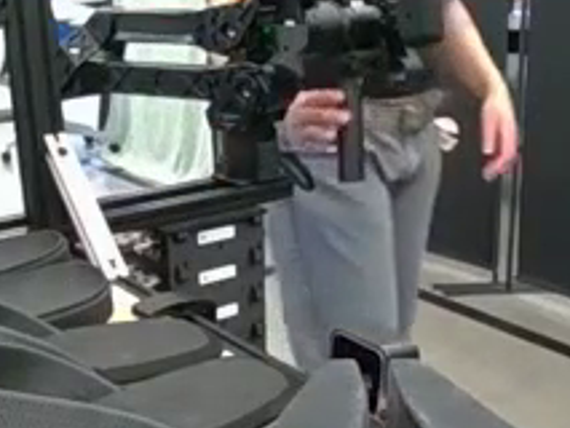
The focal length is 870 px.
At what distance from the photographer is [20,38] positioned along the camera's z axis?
0.762m

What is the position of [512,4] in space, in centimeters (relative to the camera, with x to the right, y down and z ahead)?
(77.5, -71.4, 296.1)

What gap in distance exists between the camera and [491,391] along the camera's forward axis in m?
2.322

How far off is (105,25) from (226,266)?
278mm

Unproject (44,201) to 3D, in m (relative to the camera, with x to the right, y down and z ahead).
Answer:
(-0.220, -0.011, 0.792)

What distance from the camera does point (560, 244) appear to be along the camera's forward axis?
2.905 metres

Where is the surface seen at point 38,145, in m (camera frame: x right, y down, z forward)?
(-0.222, -0.061, 0.784)

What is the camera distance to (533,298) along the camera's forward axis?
2.981 metres

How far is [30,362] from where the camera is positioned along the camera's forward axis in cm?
46.0

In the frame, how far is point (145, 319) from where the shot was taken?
0.591m

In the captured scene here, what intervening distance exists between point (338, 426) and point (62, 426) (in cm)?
33.6

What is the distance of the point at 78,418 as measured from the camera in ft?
1.301

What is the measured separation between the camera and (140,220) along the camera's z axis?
2.861 ft

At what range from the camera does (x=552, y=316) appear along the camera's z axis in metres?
2.807
